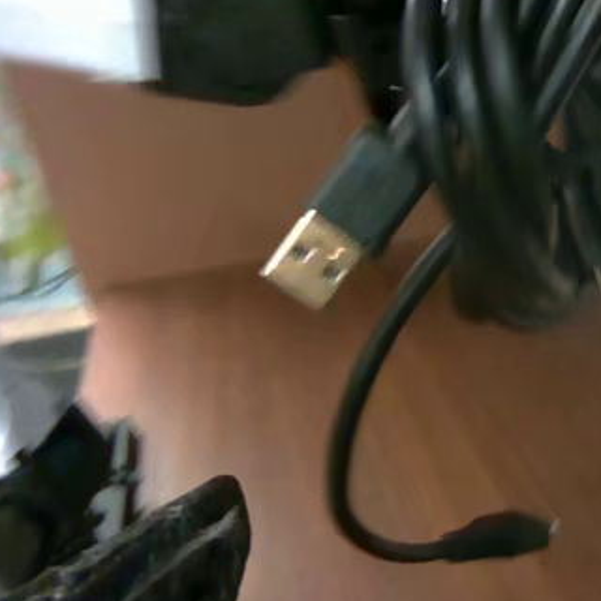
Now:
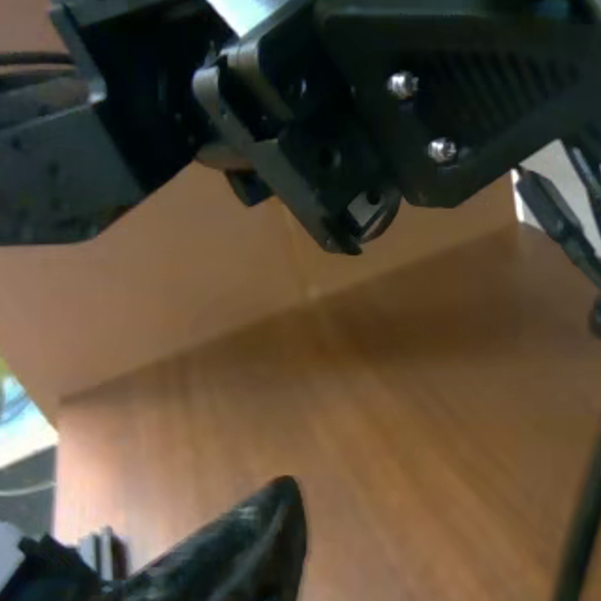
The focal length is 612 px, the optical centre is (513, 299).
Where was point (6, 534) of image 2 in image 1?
[49, 396]
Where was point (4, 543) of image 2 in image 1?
[46, 404]
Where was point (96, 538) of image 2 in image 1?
[114, 425]
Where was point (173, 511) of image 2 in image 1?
[192, 414]
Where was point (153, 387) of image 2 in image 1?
[192, 294]
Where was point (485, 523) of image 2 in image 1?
[490, 498]
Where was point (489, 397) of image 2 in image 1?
[515, 378]
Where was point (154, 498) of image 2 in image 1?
[176, 399]
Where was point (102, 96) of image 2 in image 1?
moved
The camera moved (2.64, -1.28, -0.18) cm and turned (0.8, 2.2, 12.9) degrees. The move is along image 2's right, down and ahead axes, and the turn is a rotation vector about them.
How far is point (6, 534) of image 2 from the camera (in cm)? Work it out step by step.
In image 1: (49, 396)
Lens distortion: too large to triangulate
Depth ~ 38.2 cm
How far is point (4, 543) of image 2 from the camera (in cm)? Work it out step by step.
In image 1: (46, 404)
Lens distortion: too large to triangulate
Depth ~ 37.9 cm
